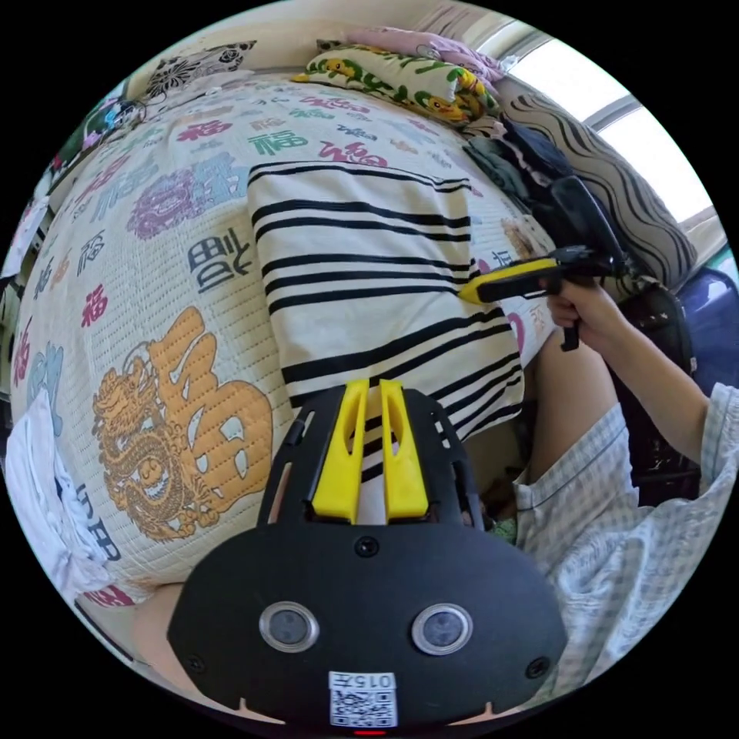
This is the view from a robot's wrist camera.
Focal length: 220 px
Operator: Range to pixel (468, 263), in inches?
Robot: 8.6 in
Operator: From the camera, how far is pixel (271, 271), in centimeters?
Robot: 13.9 cm
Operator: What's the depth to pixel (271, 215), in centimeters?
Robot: 13.4 cm
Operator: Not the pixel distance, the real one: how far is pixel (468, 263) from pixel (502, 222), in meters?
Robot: 0.281 m
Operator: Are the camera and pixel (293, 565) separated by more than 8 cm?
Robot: no
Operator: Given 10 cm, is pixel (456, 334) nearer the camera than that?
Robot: no
